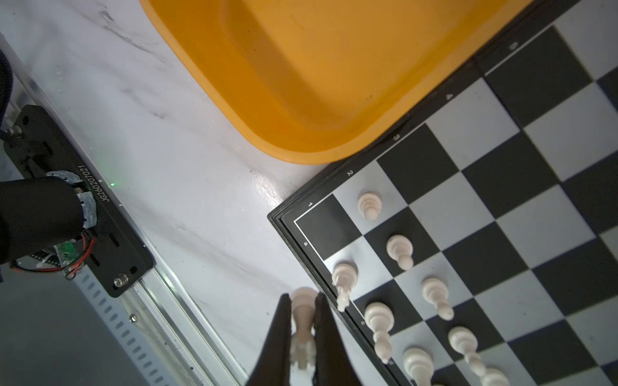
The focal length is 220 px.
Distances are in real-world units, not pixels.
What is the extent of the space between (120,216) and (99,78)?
4.99 inches

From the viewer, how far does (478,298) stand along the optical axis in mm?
142

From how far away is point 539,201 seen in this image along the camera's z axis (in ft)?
0.41

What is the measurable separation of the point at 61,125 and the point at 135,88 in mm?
102

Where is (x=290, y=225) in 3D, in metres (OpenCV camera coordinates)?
(-0.008, 0.030, 0.163)

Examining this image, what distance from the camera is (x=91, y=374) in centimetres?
27.9

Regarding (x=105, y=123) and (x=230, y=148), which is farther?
(x=105, y=123)

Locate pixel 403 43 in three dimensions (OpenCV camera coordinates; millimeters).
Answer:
(66, -83, 138)

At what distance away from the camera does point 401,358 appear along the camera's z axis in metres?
0.16

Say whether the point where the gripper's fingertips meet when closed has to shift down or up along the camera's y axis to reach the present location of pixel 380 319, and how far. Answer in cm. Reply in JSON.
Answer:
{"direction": "down", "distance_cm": 3.8}

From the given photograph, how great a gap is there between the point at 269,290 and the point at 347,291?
9.7 centimetres

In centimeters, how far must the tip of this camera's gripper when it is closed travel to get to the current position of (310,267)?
7.1

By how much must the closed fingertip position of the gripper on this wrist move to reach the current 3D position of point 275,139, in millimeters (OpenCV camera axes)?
(-13, -72, 21)

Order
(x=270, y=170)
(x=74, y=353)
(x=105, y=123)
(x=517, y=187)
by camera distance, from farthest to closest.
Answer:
(x=74, y=353)
(x=105, y=123)
(x=270, y=170)
(x=517, y=187)

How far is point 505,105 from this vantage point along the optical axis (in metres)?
0.12

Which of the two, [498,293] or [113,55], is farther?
[113,55]

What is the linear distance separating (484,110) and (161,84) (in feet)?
0.80

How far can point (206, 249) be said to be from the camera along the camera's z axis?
0.21 meters

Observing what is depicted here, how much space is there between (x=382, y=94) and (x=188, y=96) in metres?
0.16

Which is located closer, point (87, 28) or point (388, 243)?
point (388, 243)

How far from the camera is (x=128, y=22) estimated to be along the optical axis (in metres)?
0.19

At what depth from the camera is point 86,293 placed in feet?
0.84

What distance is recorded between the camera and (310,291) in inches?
4.06

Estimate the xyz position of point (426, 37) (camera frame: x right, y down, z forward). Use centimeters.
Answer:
(7.9, -8.5, 13.5)

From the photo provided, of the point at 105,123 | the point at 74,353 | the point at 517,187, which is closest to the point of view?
the point at 517,187

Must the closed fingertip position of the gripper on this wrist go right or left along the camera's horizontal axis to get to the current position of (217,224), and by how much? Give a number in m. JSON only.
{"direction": "left", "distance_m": 0.077}

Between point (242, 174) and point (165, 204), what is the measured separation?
0.291ft
